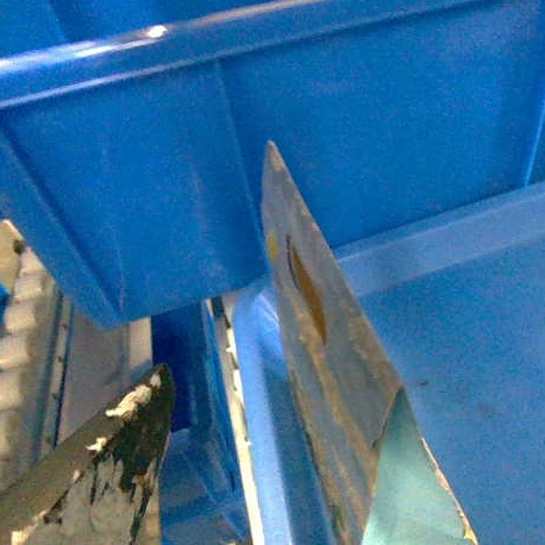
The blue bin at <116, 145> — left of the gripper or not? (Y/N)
Y
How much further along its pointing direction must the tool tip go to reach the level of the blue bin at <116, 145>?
15.7 cm
